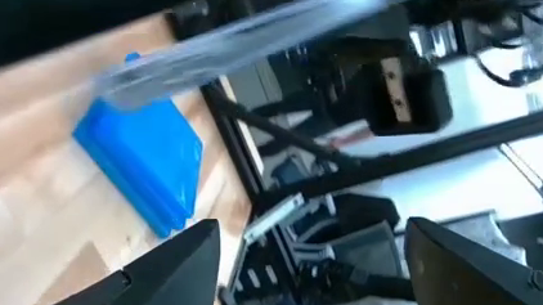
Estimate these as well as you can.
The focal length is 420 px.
Between the surface at (339, 254) and the surface at (133, 113), the one that comes first in depth is the surface at (133, 113).
The actual distance between the surface at (339, 254) and the surface at (133, 113) is close to 2300 mm.
Measured from the camera, the surface at (481, 304) is 72 mm away.
Compared with the surface at (10, 205), the surface at (472, 227) is farther from the lens by 2688 mm.
